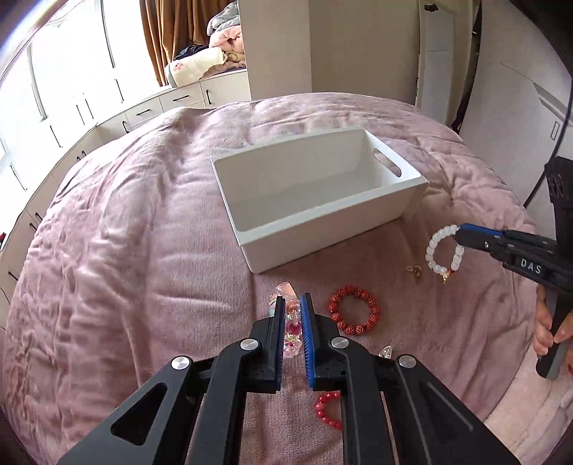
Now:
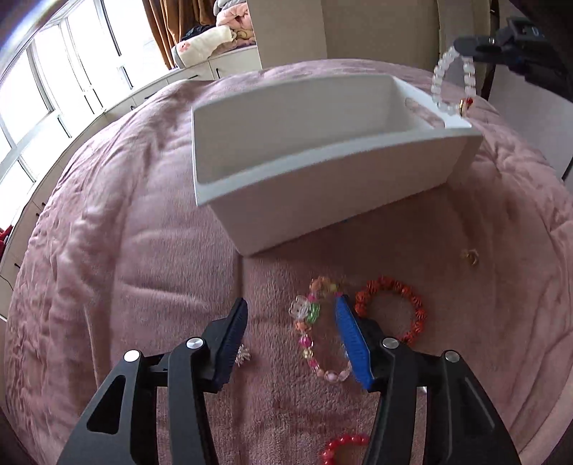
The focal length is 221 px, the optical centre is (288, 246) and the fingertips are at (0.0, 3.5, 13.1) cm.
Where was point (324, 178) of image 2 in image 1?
[313, 226]
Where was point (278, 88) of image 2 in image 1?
[280, 146]
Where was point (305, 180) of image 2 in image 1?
[301, 228]
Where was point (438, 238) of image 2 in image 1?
[390, 258]
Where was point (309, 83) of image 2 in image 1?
[302, 140]
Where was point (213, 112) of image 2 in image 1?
[232, 165]
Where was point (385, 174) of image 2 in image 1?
[351, 219]
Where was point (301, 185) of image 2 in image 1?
[298, 231]
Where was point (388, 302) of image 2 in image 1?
[352, 302]
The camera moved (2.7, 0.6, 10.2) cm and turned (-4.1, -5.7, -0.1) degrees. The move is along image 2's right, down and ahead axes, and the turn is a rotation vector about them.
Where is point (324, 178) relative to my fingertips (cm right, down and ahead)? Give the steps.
Same point in image 1: (313, 226)
Lens distortion: small
With the camera's turn undone = (313, 226) rotated by (4.1, 5.7, 0.1) degrees = (336, 210)
Disparity in y = 210 - 178 = 32 px
Pixels from centre = 210 - 246 = -36 px
Depth = (focal length * move down - pixels from centre * move ahead) / disparity = (221 * 0.6 - (-36) * 10.2) / 32 = (132.6 - (-367.2)) / 32 = 499.8 / 32 = 15.6 cm
Right of the camera: about 2.7 cm
Down from the camera: about -5.1 cm
Offset = (right, down, depth) - fingertips = (2.7, -5.1, 15.6) - (0.0, 3.5, 13.1) = (2.7, -8.6, 2.5) cm
Between the fingers? no
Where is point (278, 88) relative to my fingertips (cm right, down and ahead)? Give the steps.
Same point in image 1: (280, 146)
Lens distortion: too large to triangulate
Depth: about 21.9 cm
Right of the camera: about -1.3 cm
Down from the camera: about -19.5 cm
Offset = (right, down, depth) - fingertips = (-1.3, -19.5, 21.9) - (0.0, 3.5, 13.1) = (-1.3, -23.0, 8.8) cm
Between the fingers? no
